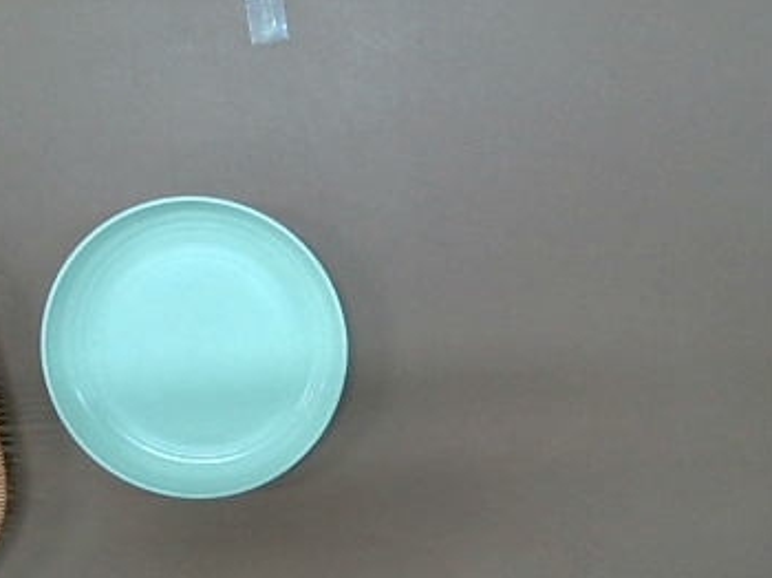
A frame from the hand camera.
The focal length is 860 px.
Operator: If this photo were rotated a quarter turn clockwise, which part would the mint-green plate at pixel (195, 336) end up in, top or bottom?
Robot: Top.
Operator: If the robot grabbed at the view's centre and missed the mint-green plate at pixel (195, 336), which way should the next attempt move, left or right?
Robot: Left.
